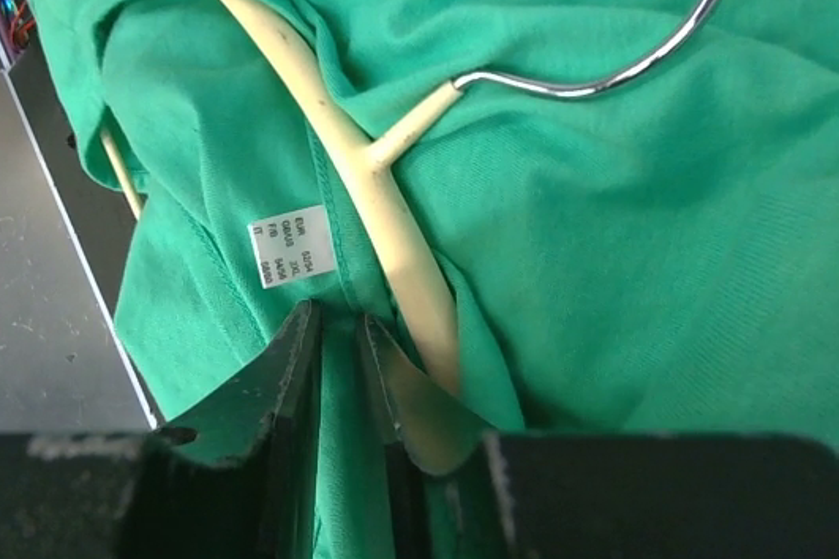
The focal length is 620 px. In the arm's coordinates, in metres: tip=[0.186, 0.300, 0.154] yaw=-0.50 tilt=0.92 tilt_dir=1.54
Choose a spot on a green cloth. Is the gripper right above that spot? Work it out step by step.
Green cloth: pixel (637, 239)
Where the gripper would land: (496, 266)
Error right in the picture ≈ 0.067 m
Error up in the picture ≈ 0.024 m
Picture right, in the arm's axes = (cos(yaw), sin(yaw)) = (cos(-0.50), sin(-0.50)) = (0.878, -0.479)
Picture up, in the arm's axes = (-sin(yaw), cos(yaw)) = (0.479, 0.878)
Move = error right · picture right + error up · picture up = 0.067 · (0.878, -0.479) + 0.024 · (0.479, 0.878) = (0.070, -0.011) m
Target = tip + move = (0.186, 0.300) + (0.070, -0.011) = (0.256, 0.289) m
Distance to move = √(0.070² + (-0.011)²) = 0.071 m
Lined up (within 0.02 m)? 0.071 ≥ 0.02, so no
